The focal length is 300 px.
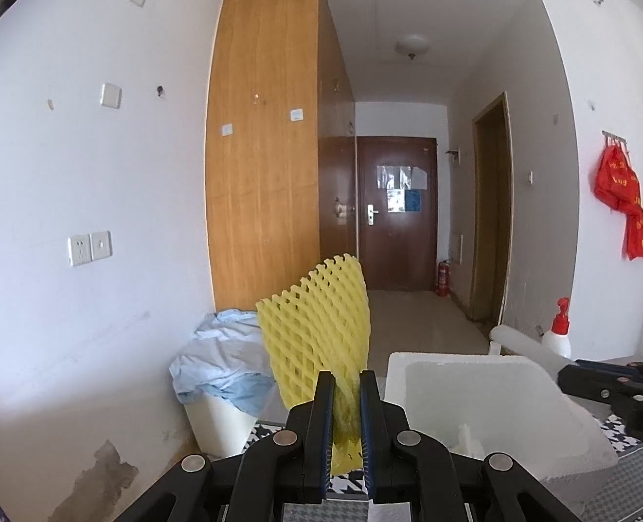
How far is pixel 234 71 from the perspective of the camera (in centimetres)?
132.1

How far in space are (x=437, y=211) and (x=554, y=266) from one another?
248.4 cm

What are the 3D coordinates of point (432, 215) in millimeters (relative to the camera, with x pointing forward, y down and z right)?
(3686, -626, 1419)

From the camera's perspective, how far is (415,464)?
0.203ft

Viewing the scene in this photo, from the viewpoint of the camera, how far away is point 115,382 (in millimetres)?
795

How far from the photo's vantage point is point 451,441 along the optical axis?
0.266 metres

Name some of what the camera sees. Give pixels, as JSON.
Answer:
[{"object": "yellow foam net", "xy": [316, 326]}]

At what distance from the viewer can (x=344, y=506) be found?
0.817ft

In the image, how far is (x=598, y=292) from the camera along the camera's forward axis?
1.052 metres

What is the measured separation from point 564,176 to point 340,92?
1.725 m

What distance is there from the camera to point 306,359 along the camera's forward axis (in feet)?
0.442

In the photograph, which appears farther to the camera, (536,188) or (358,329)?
(536,188)

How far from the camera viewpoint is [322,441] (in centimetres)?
7.5

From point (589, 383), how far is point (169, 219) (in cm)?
137.0

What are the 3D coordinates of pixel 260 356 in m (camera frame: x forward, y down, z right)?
(1.133, 0.372, -0.248)

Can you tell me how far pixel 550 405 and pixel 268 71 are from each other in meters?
1.640

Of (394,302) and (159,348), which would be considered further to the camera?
(394,302)

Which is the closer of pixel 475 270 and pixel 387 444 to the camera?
pixel 387 444
